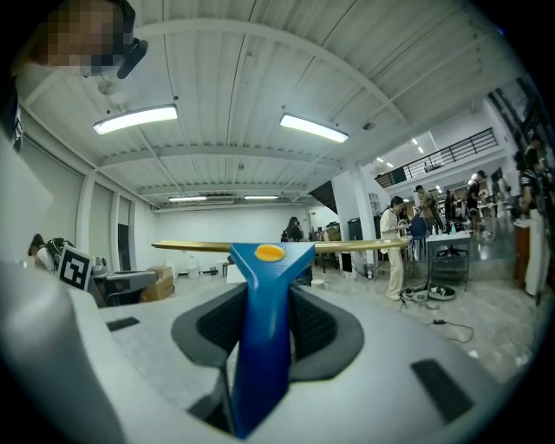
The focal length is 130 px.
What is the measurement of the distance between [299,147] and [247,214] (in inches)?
139.58

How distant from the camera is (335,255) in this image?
356.7cm

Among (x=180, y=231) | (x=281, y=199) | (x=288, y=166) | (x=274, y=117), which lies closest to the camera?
(x=274, y=117)

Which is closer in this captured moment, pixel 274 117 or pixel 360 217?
pixel 274 117

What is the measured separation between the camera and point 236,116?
1572 millimetres

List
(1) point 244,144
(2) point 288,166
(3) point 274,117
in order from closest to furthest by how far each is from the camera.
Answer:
(3) point 274,117
(1) point 244,144
(2) point 288,166

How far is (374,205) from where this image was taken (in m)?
3.911

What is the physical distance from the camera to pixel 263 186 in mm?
4202

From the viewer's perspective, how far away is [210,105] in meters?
1.297

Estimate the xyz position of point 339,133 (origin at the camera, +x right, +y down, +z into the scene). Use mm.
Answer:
(1076, -1376, 1667)

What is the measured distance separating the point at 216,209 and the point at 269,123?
4.071 m

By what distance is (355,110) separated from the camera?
1.489m

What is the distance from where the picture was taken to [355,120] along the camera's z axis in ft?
5.533

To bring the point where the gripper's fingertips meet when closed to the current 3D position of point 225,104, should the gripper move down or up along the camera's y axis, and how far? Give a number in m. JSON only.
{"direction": "up", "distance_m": 1.604}

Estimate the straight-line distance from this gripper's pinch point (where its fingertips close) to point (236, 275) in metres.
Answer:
2.404

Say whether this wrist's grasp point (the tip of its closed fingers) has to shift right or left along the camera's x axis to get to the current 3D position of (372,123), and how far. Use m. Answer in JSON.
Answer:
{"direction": "right", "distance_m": 1.473}

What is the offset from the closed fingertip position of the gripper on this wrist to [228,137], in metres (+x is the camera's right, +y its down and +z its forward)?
(-0.714, -1.509, 1.875)

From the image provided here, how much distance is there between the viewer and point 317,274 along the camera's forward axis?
329.0 cm

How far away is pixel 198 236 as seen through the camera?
15.505 feet

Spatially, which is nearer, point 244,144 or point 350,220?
point 244,144

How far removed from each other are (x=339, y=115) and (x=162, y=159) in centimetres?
338.2

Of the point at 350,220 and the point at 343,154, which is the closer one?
the point at 343,154

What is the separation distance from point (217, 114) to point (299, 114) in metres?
1.214

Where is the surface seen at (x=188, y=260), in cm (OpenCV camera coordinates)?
(-310.7, 149.0, 441.6)

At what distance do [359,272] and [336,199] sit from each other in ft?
7.070

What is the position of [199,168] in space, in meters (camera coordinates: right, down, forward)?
(-1.690, -1.258, 2.767)

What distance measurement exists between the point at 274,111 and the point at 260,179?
2322 millimetres
